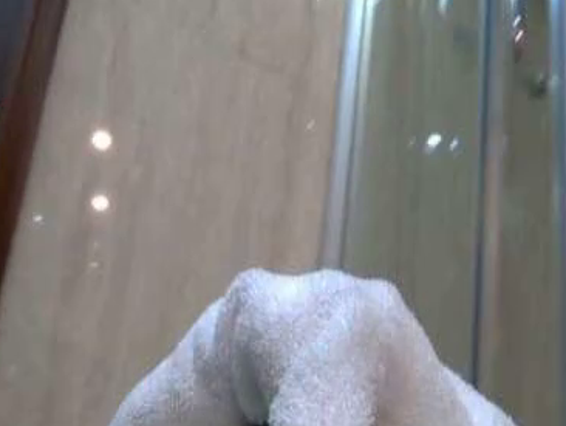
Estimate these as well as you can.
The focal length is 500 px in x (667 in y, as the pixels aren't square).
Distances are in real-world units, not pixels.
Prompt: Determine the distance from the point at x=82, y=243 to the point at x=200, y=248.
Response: Straight-line distance, the point at x=82, y=243 to the point at x=200, y=248: 0.171 m.

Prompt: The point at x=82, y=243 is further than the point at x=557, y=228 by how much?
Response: The distance from the camera to the point at x=82, y=243 minus the distance to the point at x=557, y=228 comes out to 0.257 m.

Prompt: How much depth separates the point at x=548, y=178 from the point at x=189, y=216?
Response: How much farther the point at x=189, y=216 is than the point at x=548, y=178 from the camera: 0.294 m.

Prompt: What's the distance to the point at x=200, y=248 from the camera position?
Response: From the viewpoint of this photo, the point at x=200, y=248 is 0.781 m away.

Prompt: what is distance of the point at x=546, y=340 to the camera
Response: From the look of it, the point at x=546, y=340 is 0.455 m from the camera.

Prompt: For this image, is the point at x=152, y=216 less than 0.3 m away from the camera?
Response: No

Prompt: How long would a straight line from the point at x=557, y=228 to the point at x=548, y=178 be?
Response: The distance from the point at x=557, y=228 to the point at x=548, y=178 is 0.040 m.

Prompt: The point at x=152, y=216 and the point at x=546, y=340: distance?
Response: Between the point at x=152, y=216 and the point at x=546, y=340, the distance is 0.552 m.

